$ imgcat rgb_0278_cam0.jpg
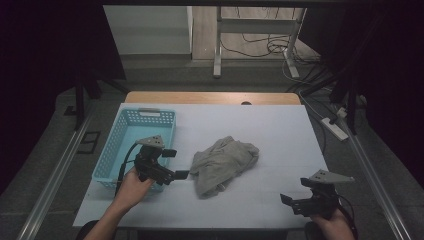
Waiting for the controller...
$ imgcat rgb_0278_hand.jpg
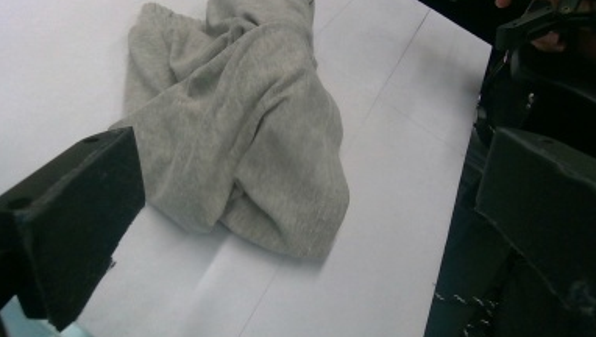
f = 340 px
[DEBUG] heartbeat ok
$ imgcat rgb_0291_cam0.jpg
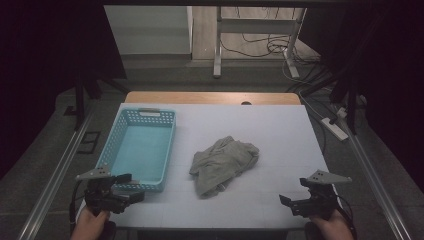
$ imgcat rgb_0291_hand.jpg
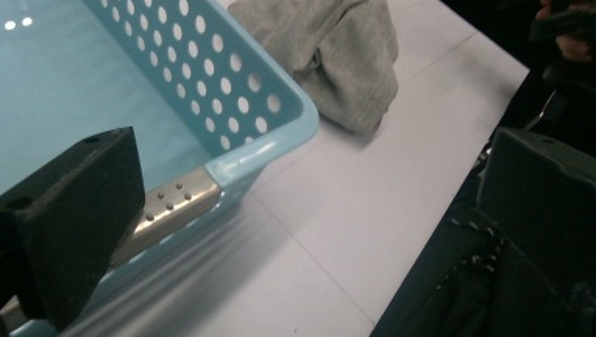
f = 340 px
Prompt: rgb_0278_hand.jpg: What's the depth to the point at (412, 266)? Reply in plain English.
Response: Roughly 25.5cm from the viewpoint.

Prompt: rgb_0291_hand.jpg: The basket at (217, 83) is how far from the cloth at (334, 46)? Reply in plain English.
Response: Approximately 12.1cm.

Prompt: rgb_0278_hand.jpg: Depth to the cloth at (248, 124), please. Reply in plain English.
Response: It's about 19.5cm away.

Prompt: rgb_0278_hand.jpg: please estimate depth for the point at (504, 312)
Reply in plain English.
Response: The camera is 28.6cm from the point at (504, 312).

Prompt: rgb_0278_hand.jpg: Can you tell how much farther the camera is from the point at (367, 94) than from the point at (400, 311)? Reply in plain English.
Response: Looks like 11.5cm.

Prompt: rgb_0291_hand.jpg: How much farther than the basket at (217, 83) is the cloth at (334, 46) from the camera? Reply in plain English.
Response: 8.3cm, approximately.

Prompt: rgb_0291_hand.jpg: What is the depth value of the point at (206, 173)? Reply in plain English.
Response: 10.7cm.

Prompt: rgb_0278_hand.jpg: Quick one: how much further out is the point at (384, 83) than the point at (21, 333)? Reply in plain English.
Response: 21.5cm more distance.

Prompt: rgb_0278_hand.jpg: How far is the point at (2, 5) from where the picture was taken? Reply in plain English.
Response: That's 25.1cm.

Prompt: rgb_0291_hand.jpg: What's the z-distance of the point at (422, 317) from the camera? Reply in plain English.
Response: I'd say 25.4cm.

